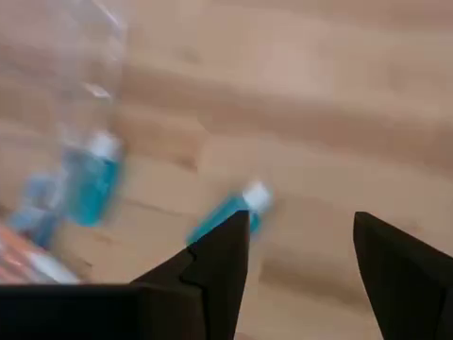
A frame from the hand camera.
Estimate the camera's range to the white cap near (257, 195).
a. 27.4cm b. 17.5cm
a. 27.4cm
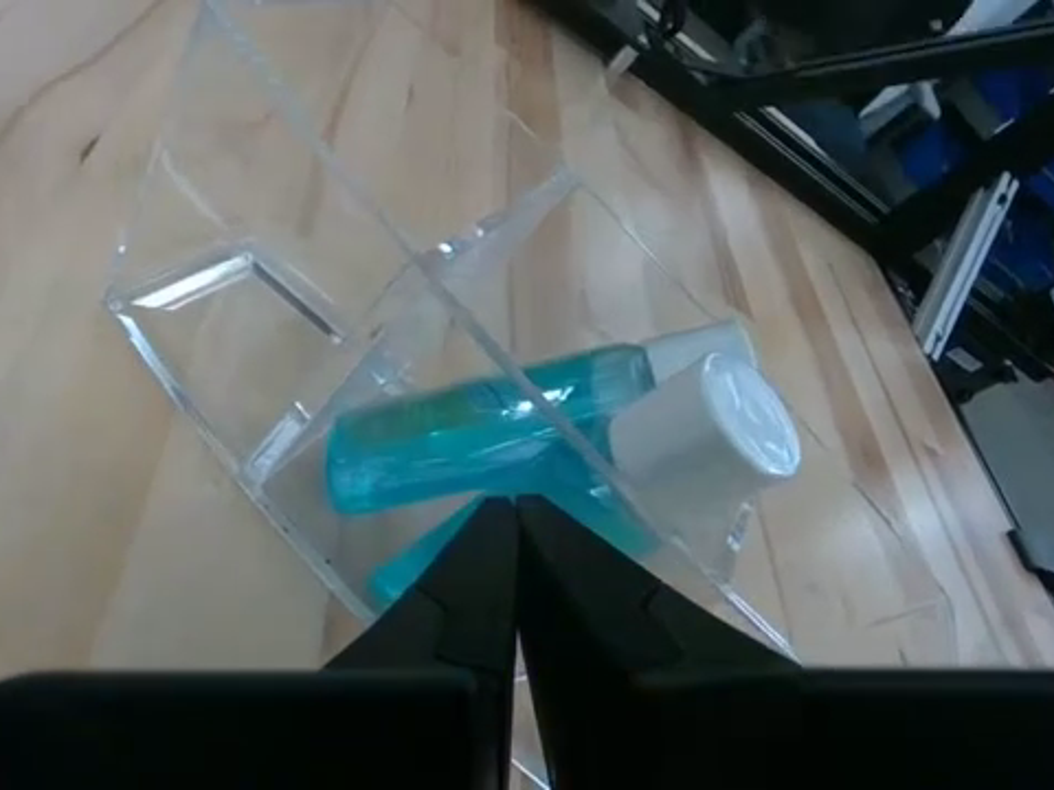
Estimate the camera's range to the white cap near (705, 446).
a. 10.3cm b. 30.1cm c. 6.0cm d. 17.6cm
a. 10.3cm
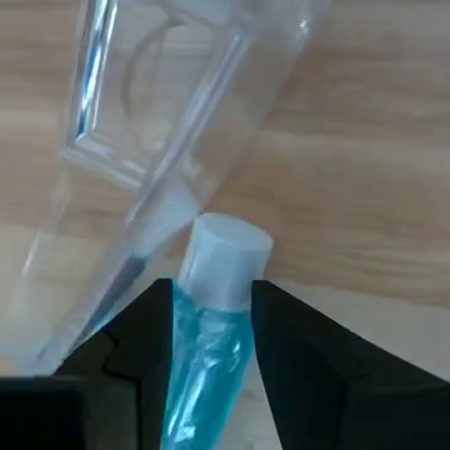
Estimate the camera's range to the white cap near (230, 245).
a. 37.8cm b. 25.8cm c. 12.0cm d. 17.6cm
c. 12.0cm
